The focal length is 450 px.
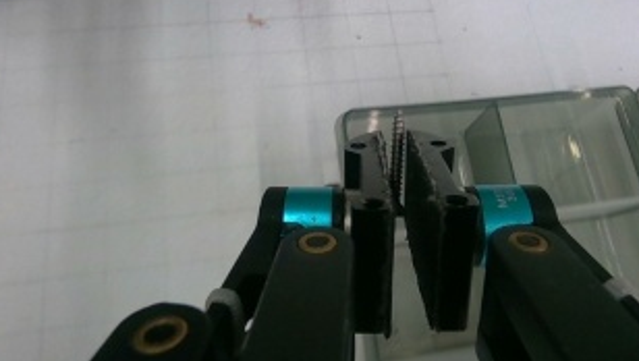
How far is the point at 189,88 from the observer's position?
0.722ft

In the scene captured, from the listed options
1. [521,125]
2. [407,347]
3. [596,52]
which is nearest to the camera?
[407,347]

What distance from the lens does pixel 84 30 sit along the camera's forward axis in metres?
0.226

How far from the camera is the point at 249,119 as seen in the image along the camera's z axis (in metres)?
0.217

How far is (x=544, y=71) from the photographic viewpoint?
233mm

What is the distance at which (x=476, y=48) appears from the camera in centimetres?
23.5

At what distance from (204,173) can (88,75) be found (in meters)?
0.076

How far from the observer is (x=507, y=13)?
0.793 feet

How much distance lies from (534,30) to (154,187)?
0.215 metres

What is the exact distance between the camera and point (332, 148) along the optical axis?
21.5 centimetres

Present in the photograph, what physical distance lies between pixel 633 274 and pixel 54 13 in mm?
308

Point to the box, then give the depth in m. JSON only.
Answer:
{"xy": [550, 154], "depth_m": 0.218}

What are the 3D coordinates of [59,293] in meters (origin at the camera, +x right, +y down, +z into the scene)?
(-0.106, 0.046, 0.193)

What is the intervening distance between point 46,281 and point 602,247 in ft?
0.808

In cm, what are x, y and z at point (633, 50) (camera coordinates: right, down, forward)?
(17.8, -7.3, 24.0)

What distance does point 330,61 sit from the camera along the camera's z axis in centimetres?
22.8

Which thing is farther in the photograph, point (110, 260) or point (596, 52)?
point (596, 52)

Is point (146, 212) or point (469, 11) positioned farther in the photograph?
point (469, 11)

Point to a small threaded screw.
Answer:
[397,140]
